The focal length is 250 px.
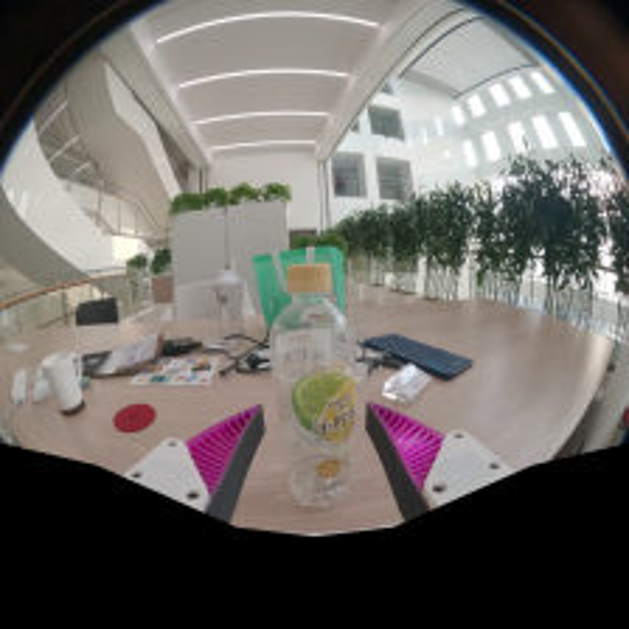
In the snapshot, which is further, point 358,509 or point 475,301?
point 475,301

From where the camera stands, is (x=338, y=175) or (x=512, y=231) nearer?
(x=512, y=231)

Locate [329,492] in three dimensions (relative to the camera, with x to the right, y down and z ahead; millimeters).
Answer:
(14, 160, 175)

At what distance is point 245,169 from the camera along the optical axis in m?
6.664

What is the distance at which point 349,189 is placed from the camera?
6.479 meters

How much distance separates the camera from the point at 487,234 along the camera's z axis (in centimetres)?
206.0

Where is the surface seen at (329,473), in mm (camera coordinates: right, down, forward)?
(13, 130, 169)

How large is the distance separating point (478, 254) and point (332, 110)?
6.076m

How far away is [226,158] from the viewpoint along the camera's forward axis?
21.351 ft

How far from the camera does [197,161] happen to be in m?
6.175

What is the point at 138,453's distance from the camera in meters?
0.222

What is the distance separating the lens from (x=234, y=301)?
684 mm

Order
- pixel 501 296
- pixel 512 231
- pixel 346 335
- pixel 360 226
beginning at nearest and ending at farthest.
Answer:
pixel 346 335 < pixel 512 231 < pixel 501 296 < pixel 360 226

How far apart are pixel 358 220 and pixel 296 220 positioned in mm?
2942

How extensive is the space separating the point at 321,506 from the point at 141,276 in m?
3.716

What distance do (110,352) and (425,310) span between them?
3.958ft

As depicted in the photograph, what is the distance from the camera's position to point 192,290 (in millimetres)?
1098

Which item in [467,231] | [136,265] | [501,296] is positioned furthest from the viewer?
[136,265]

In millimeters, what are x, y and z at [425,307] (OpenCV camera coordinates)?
(500, -26, 1032)

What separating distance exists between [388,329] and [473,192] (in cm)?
254.7

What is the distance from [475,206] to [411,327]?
2.371 m

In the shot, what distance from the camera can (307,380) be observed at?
0.151 m

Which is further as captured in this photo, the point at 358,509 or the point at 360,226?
the point at 360,226
